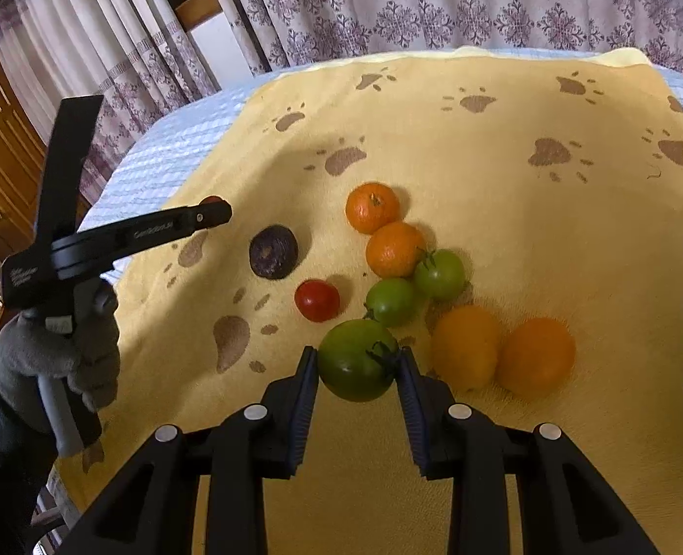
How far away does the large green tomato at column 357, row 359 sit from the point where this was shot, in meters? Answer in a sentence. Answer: Measured from the camera, the large green tomato at column 357, row 359 is 0.106 m away.
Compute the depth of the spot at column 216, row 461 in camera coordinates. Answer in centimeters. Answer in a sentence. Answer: The spot at column 216, row 461 appears at a camera distance of 5.9 cm.
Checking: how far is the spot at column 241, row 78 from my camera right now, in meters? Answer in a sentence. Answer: The estimated depth of the spot at column 241, row 78 from the camera is 0.856 m.
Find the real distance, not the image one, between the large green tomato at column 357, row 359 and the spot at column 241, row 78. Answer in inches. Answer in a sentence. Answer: distance from the large green tomato at column 357, row 359 to the spot at column 241, row 78 is roughly 43.7 in
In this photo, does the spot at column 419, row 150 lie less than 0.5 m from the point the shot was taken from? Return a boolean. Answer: True
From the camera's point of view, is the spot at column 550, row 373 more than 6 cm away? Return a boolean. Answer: True
